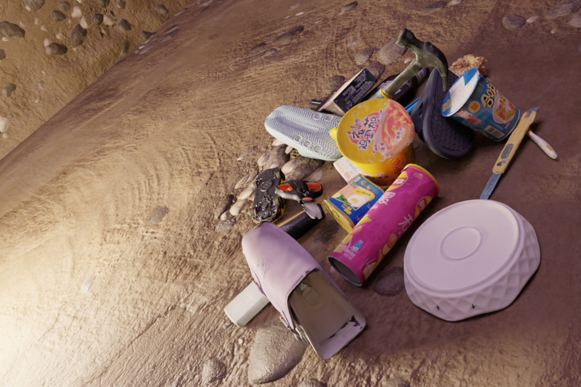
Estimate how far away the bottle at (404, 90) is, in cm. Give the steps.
Edges: (366, 98), (430, 69)
Physical size across the view ≈ 15.4 cm
Size in pixels = √((430 − 366)² + (98 − 69)²) = 70 px
Focal length ≈ 600 px
Depth = focal length × physical size ÷ size in pixels = 600 × 15.4 ÷ 70 = 132.0 cm
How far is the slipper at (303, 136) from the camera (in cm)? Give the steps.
Edges: (264, 124), (335, 140)
Physical size across the view ≈ 15.7 cm
Size in pixels = √((335 − 264)² + (140 − 124)²) = 73 px
Depth = focal length × physical size ÷ size in pixels = 600 × 15.7 ÷ 73 = 129.0 cm
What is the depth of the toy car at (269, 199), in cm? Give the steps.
Edges: (269, 168), (266, 222)
Physical size across the view ≈ 10.9 cm
Size in pixels = √((269 − 266)² + (222 − 168)²) = 54 px
Depth = focal length × physical size ÷ size in pixels = 600 × 10.9 ÷ 54 = 121.1 cm
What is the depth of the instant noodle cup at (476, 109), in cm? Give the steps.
Edges: (450, 87), (518, 120)
Physical size across the view ≈ 13.1 cm
Size in pixels = √((518 − 450)² + (120 − 87)²) = 76 px
Depth = focal length × physical size ÷ size in pixels = 600 × 13.1 ÷ 76 = 103.4 cm
